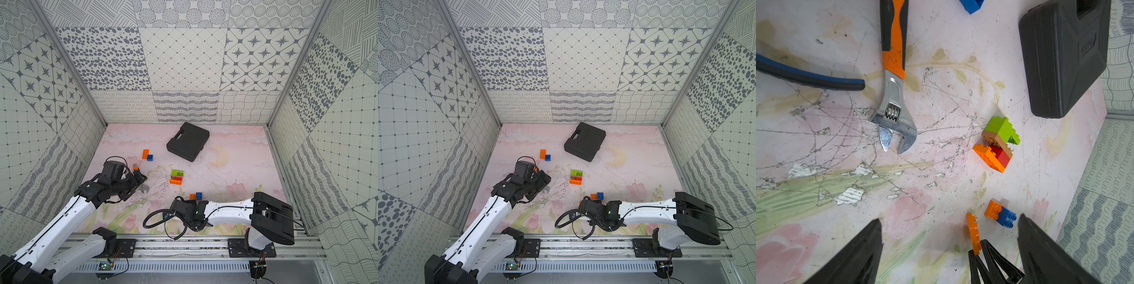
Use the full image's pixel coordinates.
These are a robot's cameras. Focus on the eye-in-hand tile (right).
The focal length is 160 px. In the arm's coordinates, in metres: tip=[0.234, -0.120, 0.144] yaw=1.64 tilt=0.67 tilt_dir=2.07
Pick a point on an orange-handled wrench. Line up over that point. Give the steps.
Orange-handled wrench: pixel (896, 71)
Going straight down, the gripper lands at: (889, 162)
Offset right in the image ~ 0.010 m
Offset up in the image ~ 0.101 m
Image right, in the arm's axes = (cos(yaw), sin(yaw)) = (cos(1.64), sin(1.64)) = (-0.069, 0.998)
Image up, in the arm's axes = (-sin(yaw), cos(yaw)) = (-0.998, -0.069)
Move = offset right * image right + offset up * image up = 0.010 * (-0.069, 0.998) + 0.101 * (-0.998, -0.069) = (-0.101, 0.003) m
Target = tip + move = (0.234, -0.120) + (-0.101, 0.003) = (0.133, -0.117) m
Distance to move = sqrt((-0.101)**2 + 0.003**2) = 0.101 m
Already lined up (within 0.02 m)? 0.101 >= 0.02, so no
